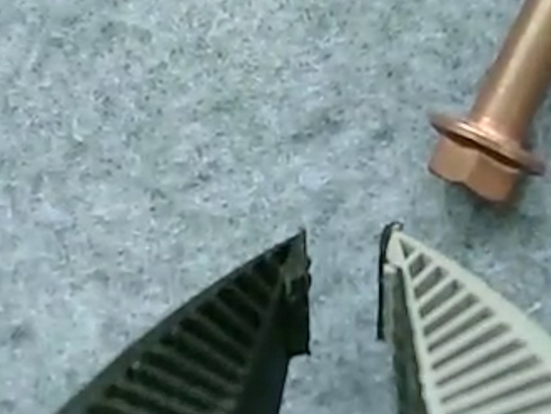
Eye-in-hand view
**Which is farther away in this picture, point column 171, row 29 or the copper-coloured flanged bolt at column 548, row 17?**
point column 171, row 29

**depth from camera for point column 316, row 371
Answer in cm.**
14.4

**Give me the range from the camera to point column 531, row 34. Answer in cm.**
11.6

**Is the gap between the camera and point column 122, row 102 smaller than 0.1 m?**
No

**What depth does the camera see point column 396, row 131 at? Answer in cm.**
13.5

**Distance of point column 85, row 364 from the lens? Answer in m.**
0.163

